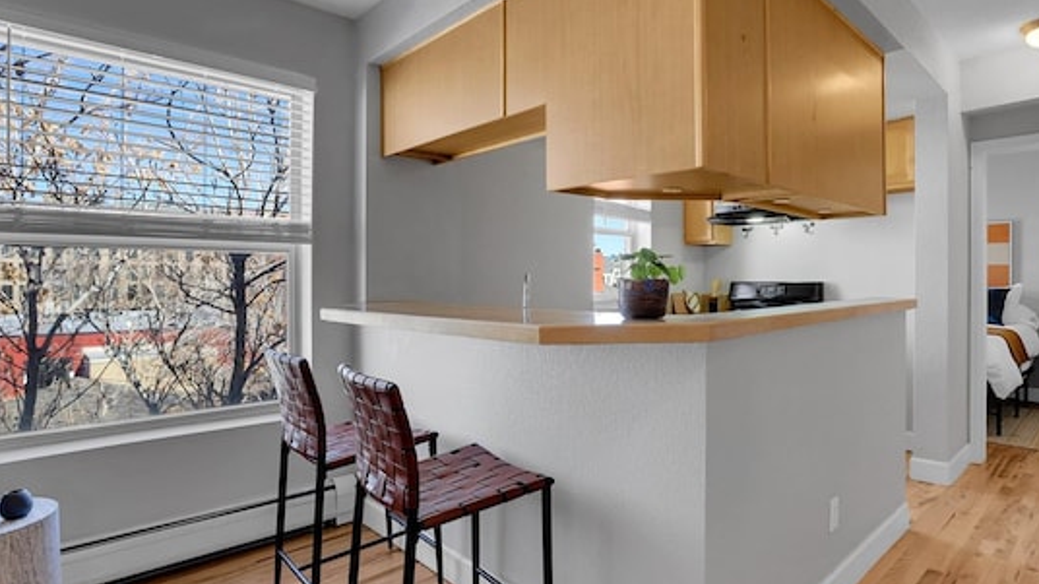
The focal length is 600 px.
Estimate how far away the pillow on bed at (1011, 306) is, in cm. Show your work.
Edges: (1017, 282), (1005, 324)
Actual size ≈ 41.8 cm
Size in the image = √((1017 − 1005)² + (324 − 282)²) = 44 px
Depth = focal length × actual size / size in the image = 600 × 41.8 / 44 = 570.0 cm
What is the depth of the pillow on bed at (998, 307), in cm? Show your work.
Edges: (999, 287), (997, 324)
Actual size ≈ 36.4 cm
Size in the image = √((999 − 997)² + (324 − 287)²) = 37 px
Depth = focal length × actual size / size in the image = 600 × 36.4 / 37 = 590.3 cm
